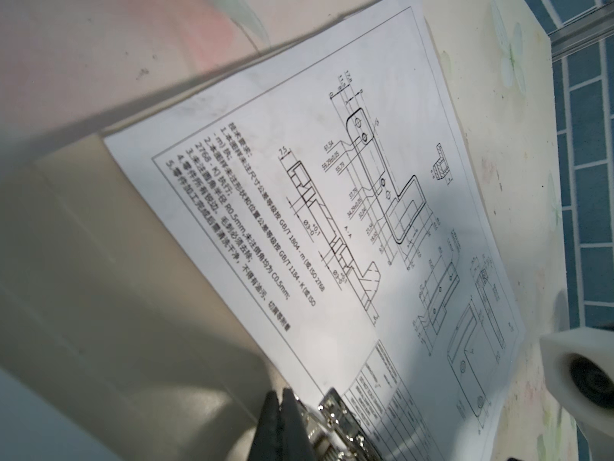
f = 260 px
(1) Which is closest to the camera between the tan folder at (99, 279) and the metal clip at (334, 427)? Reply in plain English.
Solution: The tan folder is nearer the lens.
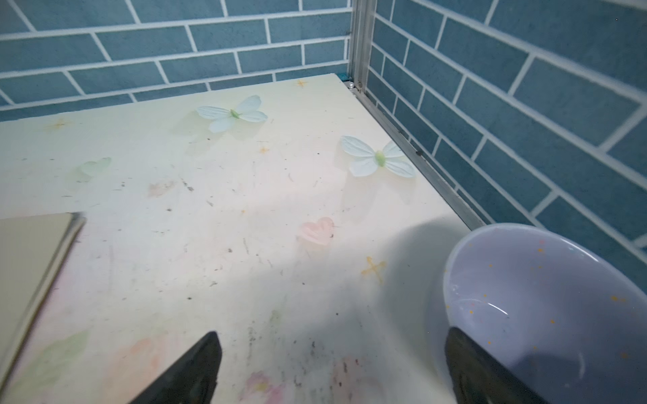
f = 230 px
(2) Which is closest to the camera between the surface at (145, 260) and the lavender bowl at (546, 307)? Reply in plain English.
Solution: The lavender bowl at (546, 307) is nearer the lens.
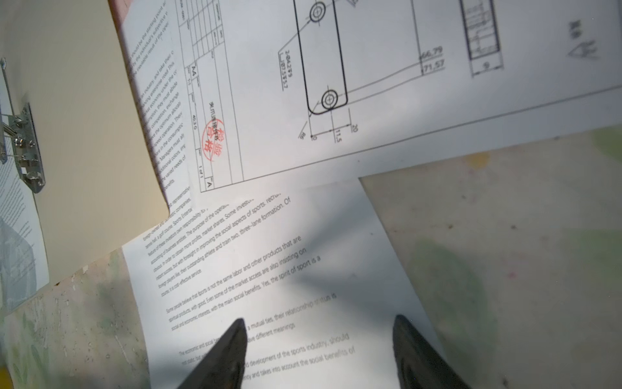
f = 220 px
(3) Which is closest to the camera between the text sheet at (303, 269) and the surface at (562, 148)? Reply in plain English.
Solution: The surface at (562, 148) is nearer the lens.
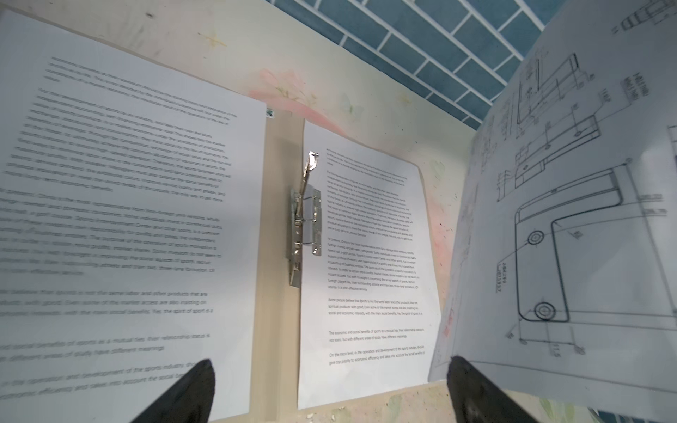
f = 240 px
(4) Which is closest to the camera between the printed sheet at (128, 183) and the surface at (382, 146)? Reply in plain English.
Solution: The printed sheet at (128, 183) is nearer the lens.
